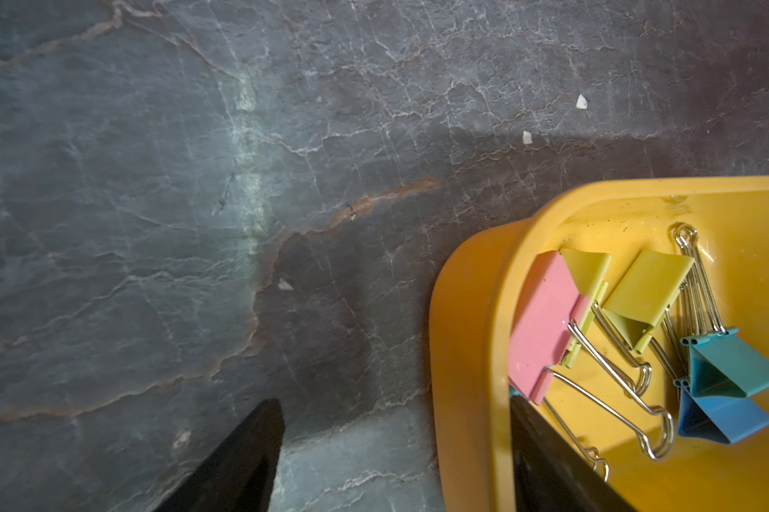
(1) Which side would I find the blue clip near (731,371) on relative to my fingers, left or right?
A: right
B: left
Solution: A
